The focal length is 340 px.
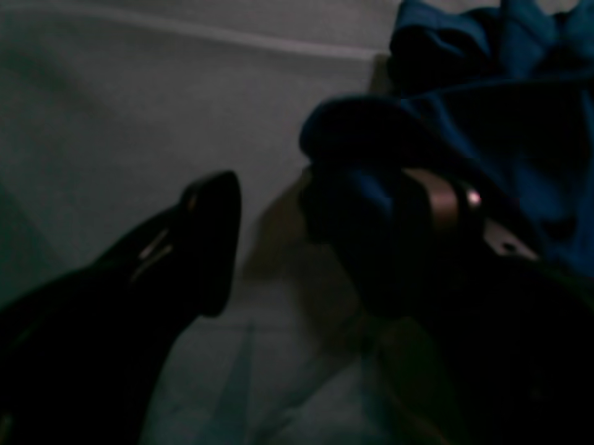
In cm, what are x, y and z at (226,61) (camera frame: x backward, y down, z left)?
(-19.2, -8.9, 3.9)

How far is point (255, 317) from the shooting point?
16.4 centimetres

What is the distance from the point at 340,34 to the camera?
20.6 cm

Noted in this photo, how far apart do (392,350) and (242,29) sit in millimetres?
196

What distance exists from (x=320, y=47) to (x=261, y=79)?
0.141 ft

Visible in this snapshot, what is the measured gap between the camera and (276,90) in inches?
7.55

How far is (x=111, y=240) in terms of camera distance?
0.539 ft

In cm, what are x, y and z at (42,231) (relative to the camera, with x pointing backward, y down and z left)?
(-16.2, 0.4, 11.4)

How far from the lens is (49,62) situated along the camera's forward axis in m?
0.180

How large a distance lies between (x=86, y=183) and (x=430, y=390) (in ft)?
0.645

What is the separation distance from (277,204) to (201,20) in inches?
4.51

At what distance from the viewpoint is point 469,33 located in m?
0.175

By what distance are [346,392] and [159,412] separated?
84 millimetres

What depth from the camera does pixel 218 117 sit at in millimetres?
184

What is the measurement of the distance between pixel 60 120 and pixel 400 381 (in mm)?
211

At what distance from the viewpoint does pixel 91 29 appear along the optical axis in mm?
186

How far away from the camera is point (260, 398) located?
156 millimetres

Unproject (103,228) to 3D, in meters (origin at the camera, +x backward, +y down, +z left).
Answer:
(-0.165, 0.003, 0.089)
